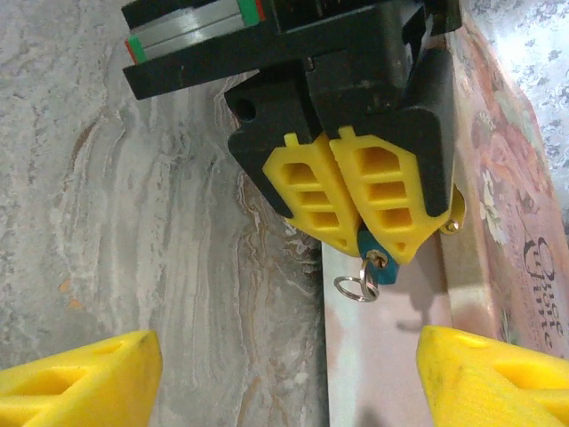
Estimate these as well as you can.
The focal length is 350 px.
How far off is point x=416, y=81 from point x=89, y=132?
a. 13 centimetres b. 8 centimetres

a

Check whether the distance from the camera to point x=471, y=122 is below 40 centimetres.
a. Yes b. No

a

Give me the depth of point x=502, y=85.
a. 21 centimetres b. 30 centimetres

a

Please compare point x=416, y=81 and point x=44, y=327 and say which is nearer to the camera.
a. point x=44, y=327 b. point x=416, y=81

b

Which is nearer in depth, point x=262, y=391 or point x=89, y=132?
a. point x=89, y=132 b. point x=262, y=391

a

